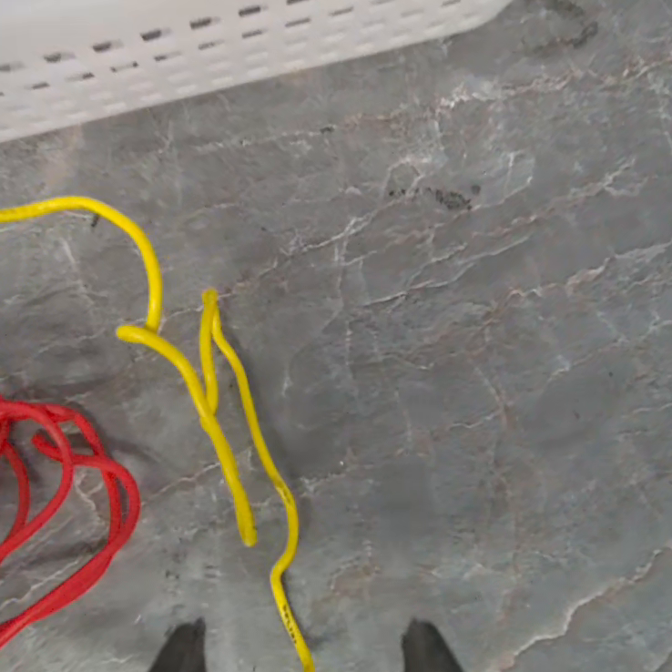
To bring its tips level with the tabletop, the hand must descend 76 mm.
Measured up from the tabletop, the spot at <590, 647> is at 0 mm.
